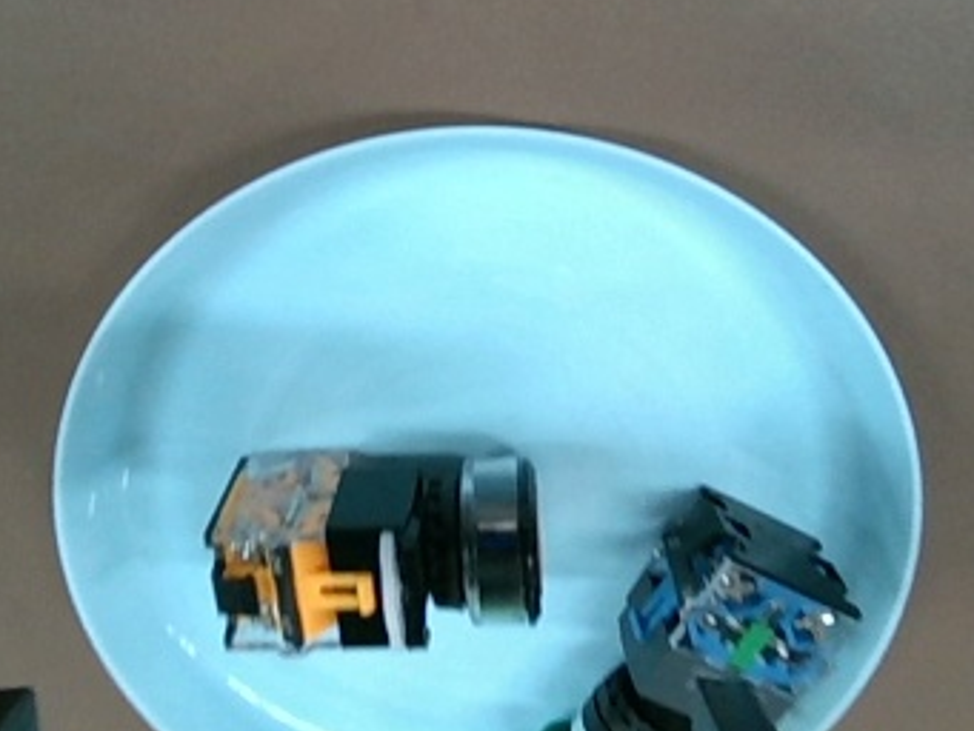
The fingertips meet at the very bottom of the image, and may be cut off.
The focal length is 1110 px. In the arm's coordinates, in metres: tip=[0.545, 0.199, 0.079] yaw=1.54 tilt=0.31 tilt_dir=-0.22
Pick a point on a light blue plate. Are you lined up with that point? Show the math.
Light blue plate: pixel (552, 295)
Going straight down, the gripper lands at: (418, 413)
Offset right in the picture ≈ 0.029 m
Offset up in the picture ≈ 0.028 m
Picture right, in the arm's axes = (cos(yaw), sin(yaw)) = (cos(1.54), sin(1.54)) = (0.031, 1.000)
Picture up, in the arm's axes = (-sin(yaw), cos(yaw)) = (-1.000, 0.031)
Move = offset right * picture right + offset up * picture up = 0.029 * (0.031, 1.000) + 0.028 * (-1.000, 0.031) = (-0.027, 0.030) m
Goal = tip + move = (0.545, 0.199) + (-0.027, 0.030) = (0.518, 0.229) m
Length of the move = sqrt((-0.027)^2 + 0.030^2) = 0.040 m
Lined up (within 0.02 m)? 0.040 >= 0.02, so no
